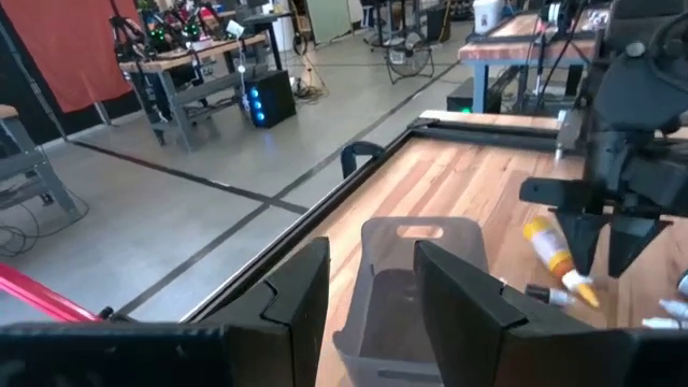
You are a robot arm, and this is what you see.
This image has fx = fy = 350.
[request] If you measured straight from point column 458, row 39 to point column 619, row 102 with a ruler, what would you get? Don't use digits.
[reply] Five hundred ninety-four centimetres
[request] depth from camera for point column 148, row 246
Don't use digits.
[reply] Two hundred eight centimetres
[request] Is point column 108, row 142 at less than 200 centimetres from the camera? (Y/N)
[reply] N
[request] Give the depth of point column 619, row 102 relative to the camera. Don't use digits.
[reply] Twenty-nine centimetres
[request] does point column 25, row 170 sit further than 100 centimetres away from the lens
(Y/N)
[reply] Y
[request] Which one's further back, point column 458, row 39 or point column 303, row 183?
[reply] Point column 458, row 39
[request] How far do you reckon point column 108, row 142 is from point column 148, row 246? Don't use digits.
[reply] Two hundred sixty-four centimetres
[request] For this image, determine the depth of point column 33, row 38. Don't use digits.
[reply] Three hundred fifty-two centimetres
